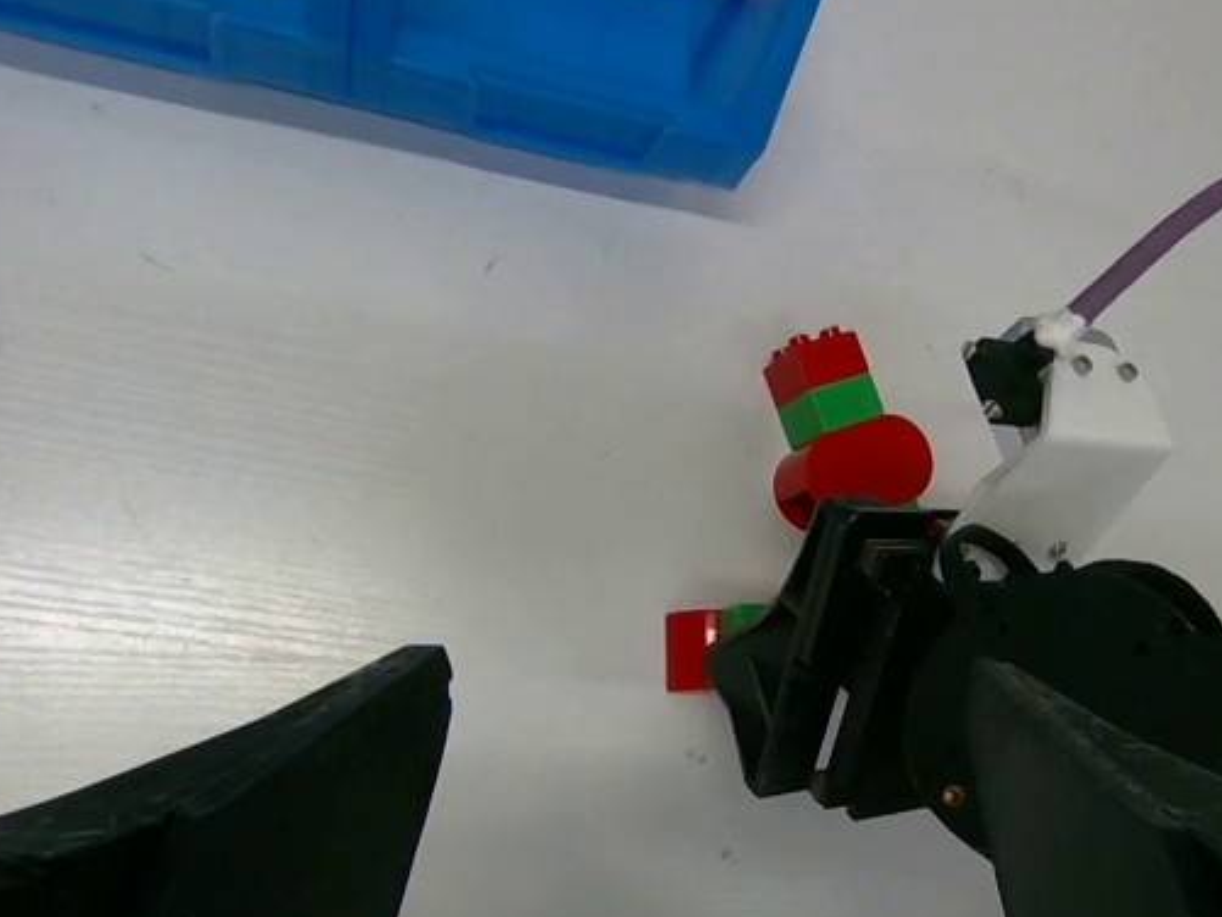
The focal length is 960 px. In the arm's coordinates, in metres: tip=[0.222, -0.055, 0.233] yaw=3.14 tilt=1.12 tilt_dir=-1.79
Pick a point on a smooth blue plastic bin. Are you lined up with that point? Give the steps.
Smooth blue plastic bin: pixel (591, 76)
Spot straight below the gripper: (479, 717)
Offset right in the image ≈ 0.016 m
Offset up in the image ≈ 0.229 m
Image right, in the arm's axes = (cos(yaw), sin(yaw)) = (cos(3.14), sin(3.14)) = (-1.000, 0.002)
Image up, in the arm's axes = (-sin(yaw), cos(yaw)) = (-0.002, -1.000)
Move = offset right · image right + offset up · image up = 0.016 · (-1.000, 0.002) + 0.229 · (-0.002, -1.000) = (-0.016, -0.229) m
Goal = tip + move = (0.222, -0.055) + (-0.016, -0.229) = (0.206, -0.284) m
Distance to move = √((-0.016)² + (-0.229)²) = 0.230 m
Lined up (within 0.02 m)? 0.230 ≥ 0.02, so no
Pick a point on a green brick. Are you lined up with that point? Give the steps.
Green brick: pixel (835, 406)
Spot straight below the gripper: (479, 717)
Offset right in the image ≈ 0.131 m
Offset up in the image ≈ 0.129 m
Image right, in the arm's axes = (cos(yaw), sin(yaw)) = (cos(3.14), sin(3.14)) = (-1.000, 0.002)
Image up, in the arm's axes = (-sin(yaw), cos(yaw)) = (-0.002, -1.000)
Move = offset right · image right + offset up · image up = 0.131 · (-1.000, 0.002) + 0.129 · (-0.002, -1.000) = (-0.131, -0.129) m
Goal = tip + move = (0.222, -0.055) + (-0.131, -0.129) = (0.091, -0.184) m
Distance to move = √((-0.131)² + (-0.129)²) = 0.184 m
Lined up (within 0.02 m)? 0.184 ≥ 0.02, so no
